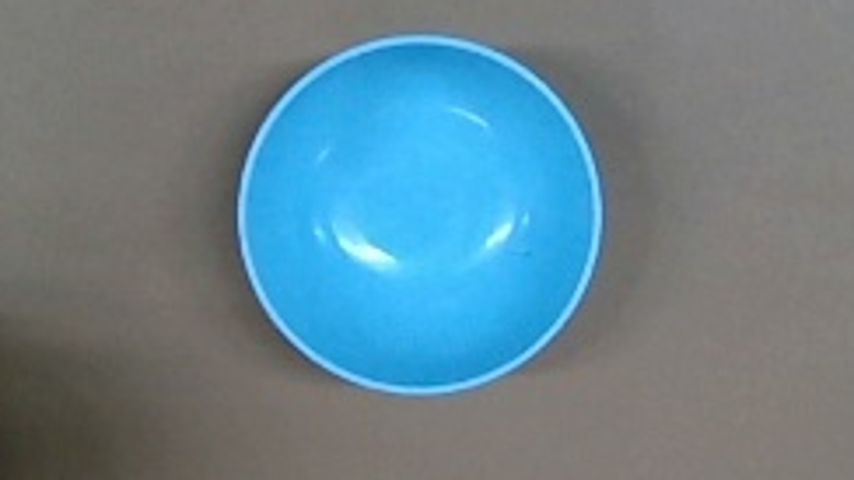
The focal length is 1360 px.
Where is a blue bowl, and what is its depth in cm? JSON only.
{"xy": [418, 215], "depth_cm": 54.7}
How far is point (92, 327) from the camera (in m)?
0.562
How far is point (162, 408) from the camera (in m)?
0.567
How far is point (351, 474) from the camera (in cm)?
57.3
